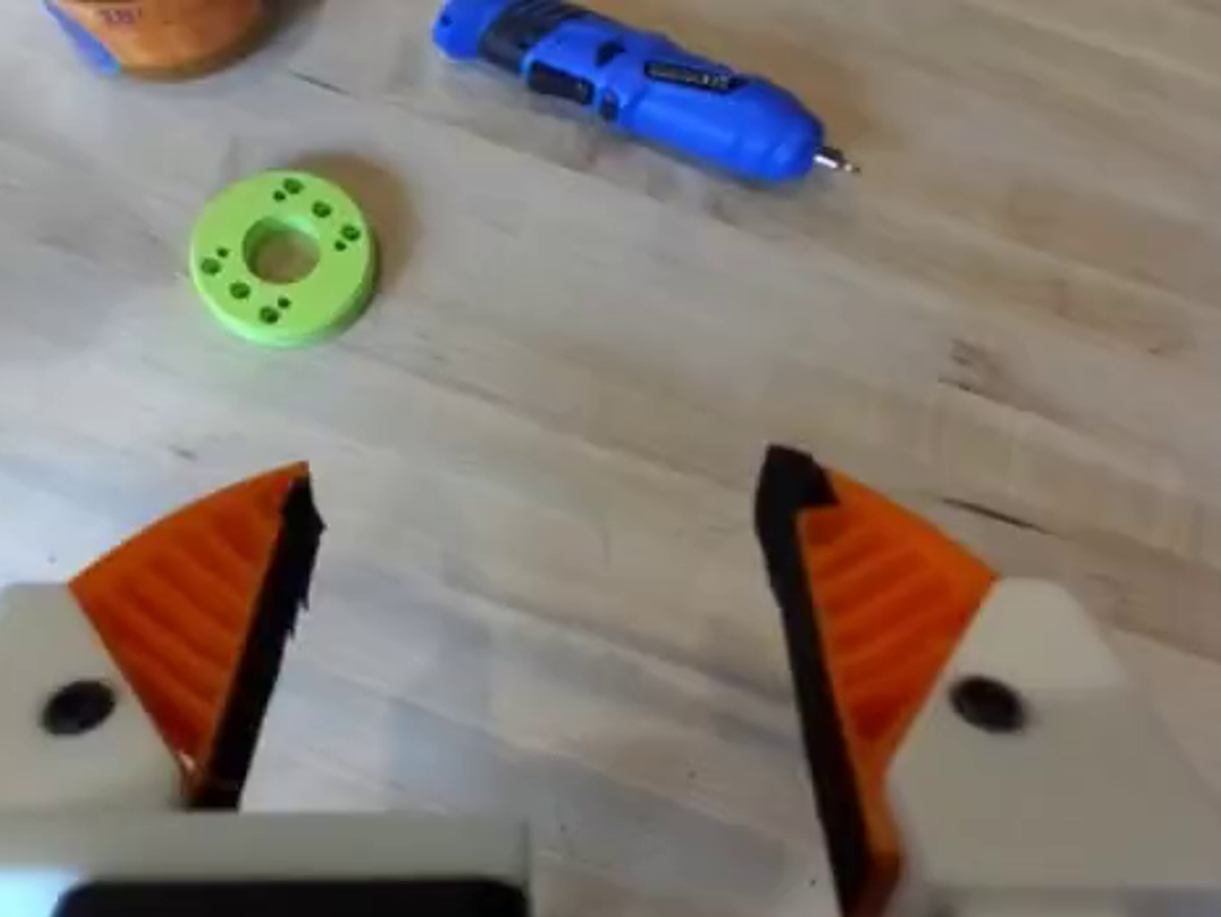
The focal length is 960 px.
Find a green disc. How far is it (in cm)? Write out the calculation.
Pixel: (279, 208)
Opposite edges: (192, 259), (375, 259)
Apparent size = 375 - 192 = 183 px
Real size ≈ 8.9 cm
Depth = focal length × real size / apparent size = 960 × 8.9 / 183 = 46.7 cm
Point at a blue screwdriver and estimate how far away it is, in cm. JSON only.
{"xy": [693, 106], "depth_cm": 47.1}
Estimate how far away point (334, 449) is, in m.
0.47
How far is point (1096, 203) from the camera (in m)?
0.52
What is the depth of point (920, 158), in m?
0.53
